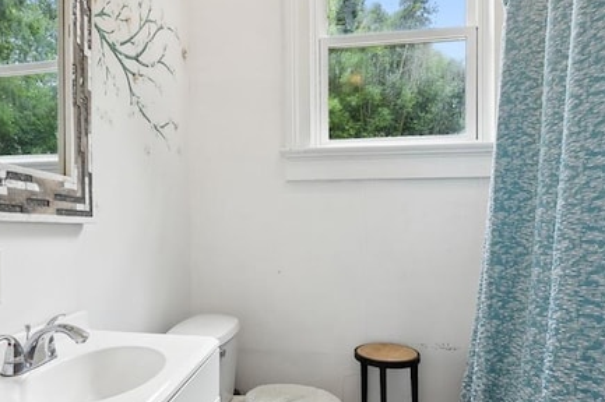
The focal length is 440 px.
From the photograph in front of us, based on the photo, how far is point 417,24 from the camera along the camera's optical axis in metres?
2.13

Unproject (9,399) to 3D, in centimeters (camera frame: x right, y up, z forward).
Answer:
(-51, -35, 71)

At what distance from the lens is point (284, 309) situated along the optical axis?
2.05 metres

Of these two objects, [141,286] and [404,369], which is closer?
[141,286]

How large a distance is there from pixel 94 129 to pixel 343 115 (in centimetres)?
120

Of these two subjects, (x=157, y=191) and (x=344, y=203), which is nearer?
(x=157, y=191)

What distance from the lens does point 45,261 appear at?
1028 mm

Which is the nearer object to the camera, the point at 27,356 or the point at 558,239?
the point at 27,356

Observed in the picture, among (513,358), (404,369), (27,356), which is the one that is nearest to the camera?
(27,356)

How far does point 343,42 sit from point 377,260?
1026 millimetres

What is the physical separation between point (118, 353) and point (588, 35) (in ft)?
4.37

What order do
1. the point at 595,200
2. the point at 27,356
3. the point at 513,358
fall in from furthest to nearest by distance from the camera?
the point at 513,358 → the point at 595,200 → the point at 27,356

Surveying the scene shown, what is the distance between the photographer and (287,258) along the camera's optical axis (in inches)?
80.9

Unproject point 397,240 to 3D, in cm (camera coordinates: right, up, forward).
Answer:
(41, -18, 202)

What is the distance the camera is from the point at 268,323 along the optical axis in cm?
205

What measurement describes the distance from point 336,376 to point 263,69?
1461mm

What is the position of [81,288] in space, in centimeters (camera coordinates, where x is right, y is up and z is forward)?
(-62, -25, 118)

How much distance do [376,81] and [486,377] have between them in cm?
132

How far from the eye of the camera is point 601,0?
110 centimetres

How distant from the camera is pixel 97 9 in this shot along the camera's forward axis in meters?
1.30

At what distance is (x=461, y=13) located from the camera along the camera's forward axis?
83.1 inches

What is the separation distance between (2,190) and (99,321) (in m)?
0.55

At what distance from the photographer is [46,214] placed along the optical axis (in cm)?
101
